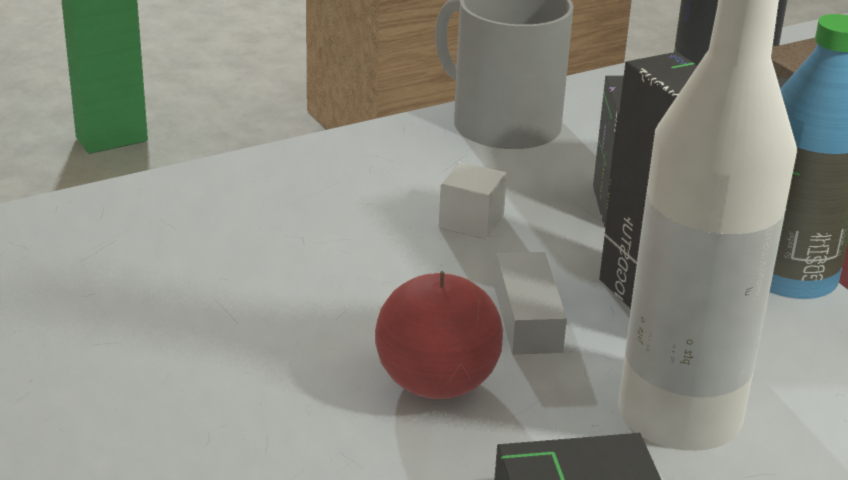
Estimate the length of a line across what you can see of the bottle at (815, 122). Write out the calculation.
Actual span ≈ 19.5 cm
Edges: (806, 298), (822, 16)
Span in the image = sqrt((822 - 806)^2 + (298 - 16)^2) = 282 px
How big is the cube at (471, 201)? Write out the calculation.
Actual span ≈ 5.0 cm
Edges: (464, 233), (479, 167)
Span in the image = sqrt((479 - 464)^2 + (233 - 167)^2) = 68 px
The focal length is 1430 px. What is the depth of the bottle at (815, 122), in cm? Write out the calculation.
Depth = focal length * actual span / span in the image = 1430 * 19.5 / 282 = 98.9 cm
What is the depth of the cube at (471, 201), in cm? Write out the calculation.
Depth = focal length * actual span / span in the image = 1430 * 5.0 / 68 = 105.1 cm
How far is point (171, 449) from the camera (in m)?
0.828
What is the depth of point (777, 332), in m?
0.949
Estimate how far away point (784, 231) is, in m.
0.961
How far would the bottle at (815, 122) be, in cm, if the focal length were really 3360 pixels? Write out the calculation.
Depth = focal length * actual span / span in the image = 3360 * 19.5 / 282 = 232.3 cm
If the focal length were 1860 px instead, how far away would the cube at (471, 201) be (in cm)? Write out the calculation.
Depth = focal length * actual span / span in the image = 1860 * 5.0 / 68 = 136.8 cm
